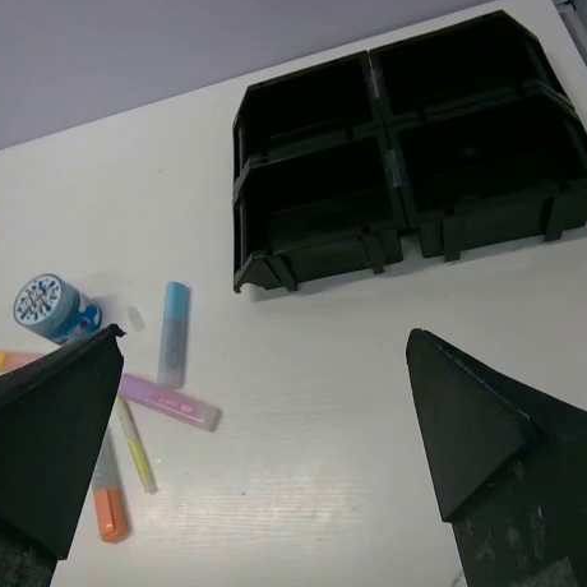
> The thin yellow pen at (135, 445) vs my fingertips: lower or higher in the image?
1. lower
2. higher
1.
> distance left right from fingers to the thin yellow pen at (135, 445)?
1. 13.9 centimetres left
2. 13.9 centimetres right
1.
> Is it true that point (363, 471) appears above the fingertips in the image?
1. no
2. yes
1.
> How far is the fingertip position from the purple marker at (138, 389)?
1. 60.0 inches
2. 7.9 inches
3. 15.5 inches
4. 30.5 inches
3.
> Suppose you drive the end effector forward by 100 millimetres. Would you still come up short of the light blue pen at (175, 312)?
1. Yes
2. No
1.
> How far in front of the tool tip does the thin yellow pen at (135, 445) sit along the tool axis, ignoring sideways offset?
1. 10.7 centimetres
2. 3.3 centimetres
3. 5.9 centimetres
1.
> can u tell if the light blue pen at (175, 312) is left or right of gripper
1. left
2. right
1.
